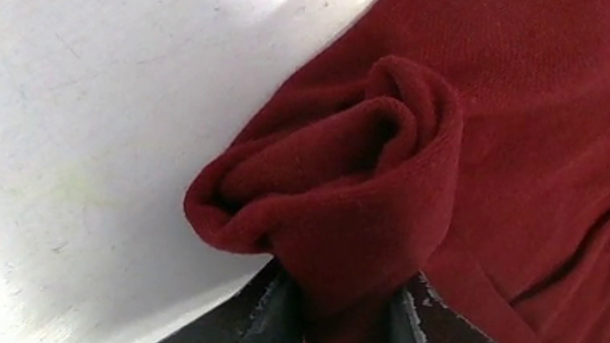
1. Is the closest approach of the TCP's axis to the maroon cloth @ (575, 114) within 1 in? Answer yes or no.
no
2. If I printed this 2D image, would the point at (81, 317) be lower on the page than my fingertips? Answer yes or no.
yes
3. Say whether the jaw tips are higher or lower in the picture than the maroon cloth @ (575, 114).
lower
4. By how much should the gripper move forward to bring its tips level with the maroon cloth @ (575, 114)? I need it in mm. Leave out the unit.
46
